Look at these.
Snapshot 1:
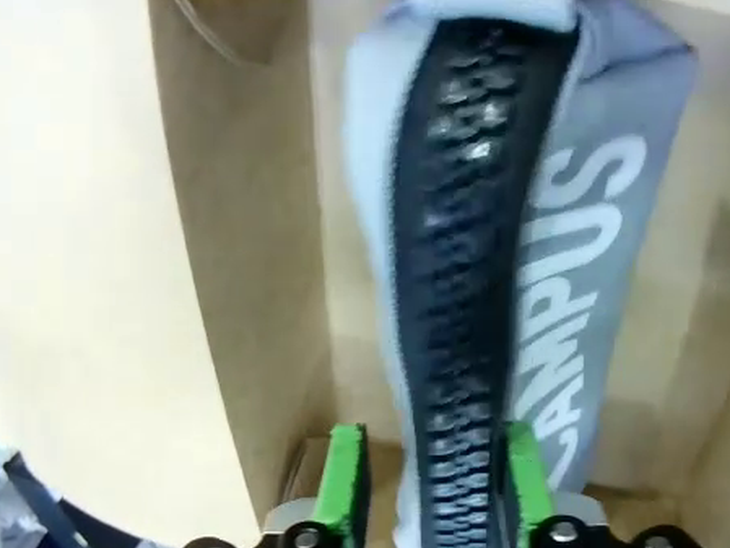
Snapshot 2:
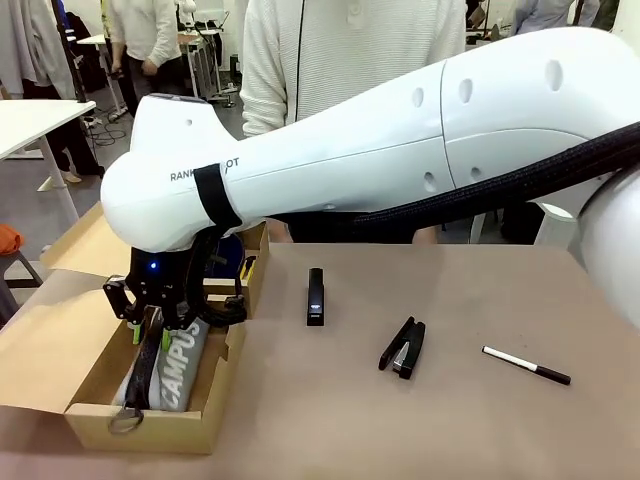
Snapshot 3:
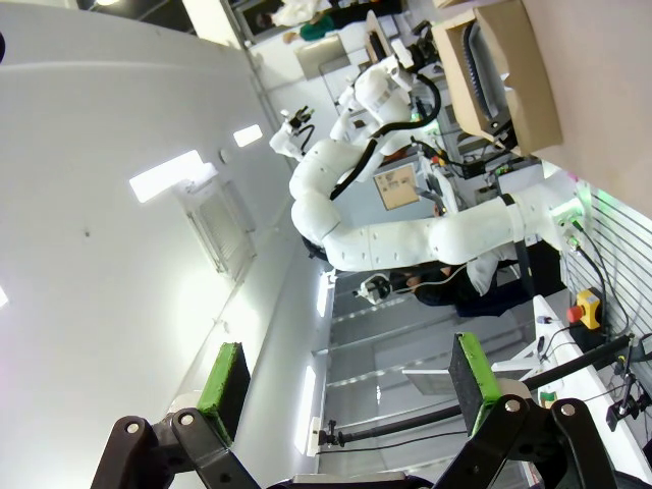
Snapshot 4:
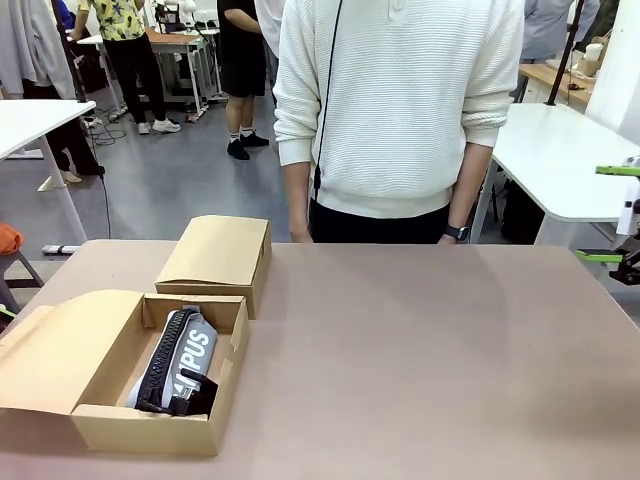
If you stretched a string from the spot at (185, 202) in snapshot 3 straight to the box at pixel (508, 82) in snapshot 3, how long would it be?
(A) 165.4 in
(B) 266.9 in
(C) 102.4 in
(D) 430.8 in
(C)
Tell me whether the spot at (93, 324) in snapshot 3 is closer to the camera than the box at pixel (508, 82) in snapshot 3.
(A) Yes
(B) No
(B)
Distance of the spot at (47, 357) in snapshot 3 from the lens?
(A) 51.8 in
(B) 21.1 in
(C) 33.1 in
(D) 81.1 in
(A)
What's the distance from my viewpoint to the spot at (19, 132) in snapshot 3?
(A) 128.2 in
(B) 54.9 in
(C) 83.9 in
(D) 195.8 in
(B)
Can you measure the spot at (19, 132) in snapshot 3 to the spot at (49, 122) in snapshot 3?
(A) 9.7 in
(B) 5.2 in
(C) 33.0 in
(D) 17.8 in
(A)
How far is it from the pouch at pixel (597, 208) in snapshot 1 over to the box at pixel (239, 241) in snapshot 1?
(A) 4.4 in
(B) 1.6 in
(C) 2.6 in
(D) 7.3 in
(A)
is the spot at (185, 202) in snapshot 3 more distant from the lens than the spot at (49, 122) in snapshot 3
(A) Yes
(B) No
(A)
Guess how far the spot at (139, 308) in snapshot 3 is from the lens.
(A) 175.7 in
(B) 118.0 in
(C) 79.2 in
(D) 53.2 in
(C)
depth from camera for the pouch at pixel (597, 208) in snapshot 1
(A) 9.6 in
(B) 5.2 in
(B)
